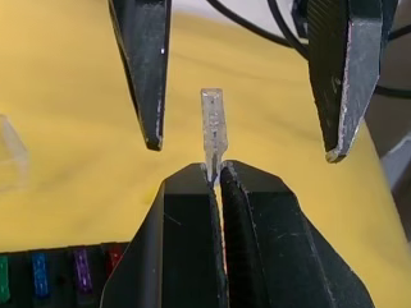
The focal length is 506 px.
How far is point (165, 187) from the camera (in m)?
0.079
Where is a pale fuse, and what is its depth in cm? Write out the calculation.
Location: (214, 131)
Endpoints: (212, 88), (217, 182)
Size in the image = √((217 - 212)² + (182 - 88)²) = 94 px
True size ≈ 1.9 cm
Depth = focal length · true size / size in the image = 506 · 1.9 / 94 = 10.2 cm
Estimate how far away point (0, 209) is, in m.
0.276
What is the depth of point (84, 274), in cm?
21.5
